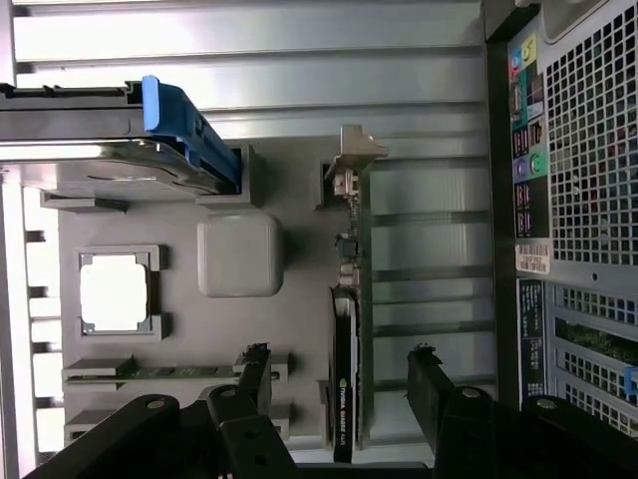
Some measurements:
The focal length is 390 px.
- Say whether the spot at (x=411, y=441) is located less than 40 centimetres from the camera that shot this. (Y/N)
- Y
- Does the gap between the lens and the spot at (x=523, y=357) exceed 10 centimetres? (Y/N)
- Y
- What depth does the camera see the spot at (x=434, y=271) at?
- 28 centimetres
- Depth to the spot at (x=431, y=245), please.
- 28 centimetres
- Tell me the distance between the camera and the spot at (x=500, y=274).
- 27 centimetres
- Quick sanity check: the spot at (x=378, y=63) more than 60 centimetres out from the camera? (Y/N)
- N
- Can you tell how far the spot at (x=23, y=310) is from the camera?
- 28 centimetres
